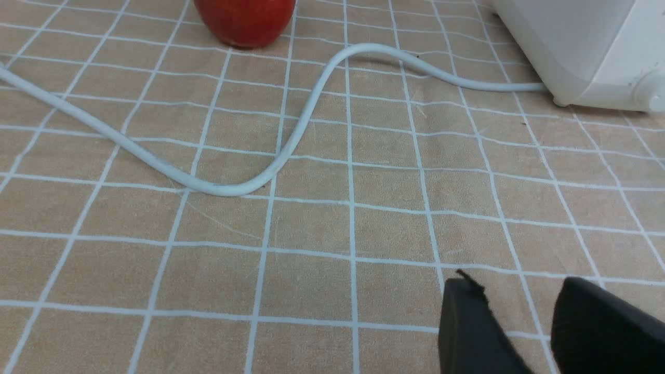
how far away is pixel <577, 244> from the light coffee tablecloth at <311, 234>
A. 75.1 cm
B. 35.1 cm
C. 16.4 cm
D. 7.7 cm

C

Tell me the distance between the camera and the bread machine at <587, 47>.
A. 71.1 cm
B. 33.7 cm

B

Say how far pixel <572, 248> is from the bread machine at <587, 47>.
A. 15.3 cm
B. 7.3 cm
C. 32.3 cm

A

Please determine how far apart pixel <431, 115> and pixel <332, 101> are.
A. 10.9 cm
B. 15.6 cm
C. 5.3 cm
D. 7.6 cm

D

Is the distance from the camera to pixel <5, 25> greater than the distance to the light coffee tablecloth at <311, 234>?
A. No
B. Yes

B

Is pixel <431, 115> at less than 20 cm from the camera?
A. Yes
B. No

B

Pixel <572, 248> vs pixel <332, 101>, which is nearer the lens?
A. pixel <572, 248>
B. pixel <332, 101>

A

